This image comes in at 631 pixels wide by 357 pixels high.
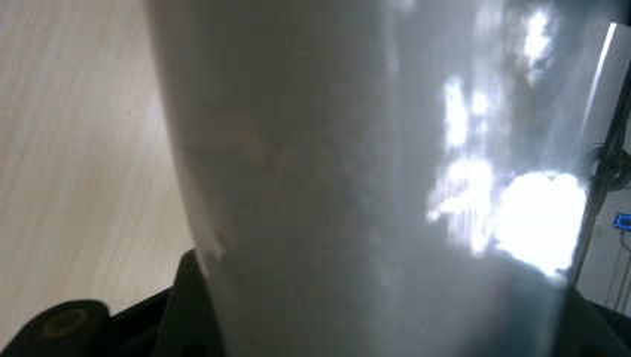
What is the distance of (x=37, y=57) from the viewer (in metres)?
0.144

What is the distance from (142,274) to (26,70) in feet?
0.735

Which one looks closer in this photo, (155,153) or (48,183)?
(48,183)

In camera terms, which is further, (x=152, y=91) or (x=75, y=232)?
(x=152, y=91)

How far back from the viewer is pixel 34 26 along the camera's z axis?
139 millimetres

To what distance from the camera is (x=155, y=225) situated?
30.5 cm

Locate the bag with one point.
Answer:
[357, 185]

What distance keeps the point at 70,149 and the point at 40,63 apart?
5.0cm

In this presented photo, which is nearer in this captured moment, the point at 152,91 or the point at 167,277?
the point at 152,91

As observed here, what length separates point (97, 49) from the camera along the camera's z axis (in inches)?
6.84

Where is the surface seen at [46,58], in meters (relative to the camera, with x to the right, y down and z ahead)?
(-0.124, -0.055, 0.148)

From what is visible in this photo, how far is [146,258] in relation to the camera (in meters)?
0.309

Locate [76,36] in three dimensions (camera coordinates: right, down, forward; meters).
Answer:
(-0.118, -0.070, 0.159)

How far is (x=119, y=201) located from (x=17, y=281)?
0.077 meters

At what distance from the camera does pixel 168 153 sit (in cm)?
28.5

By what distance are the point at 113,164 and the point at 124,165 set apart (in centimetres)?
1.1

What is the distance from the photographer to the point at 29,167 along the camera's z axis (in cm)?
15.7

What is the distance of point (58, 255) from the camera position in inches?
7.68
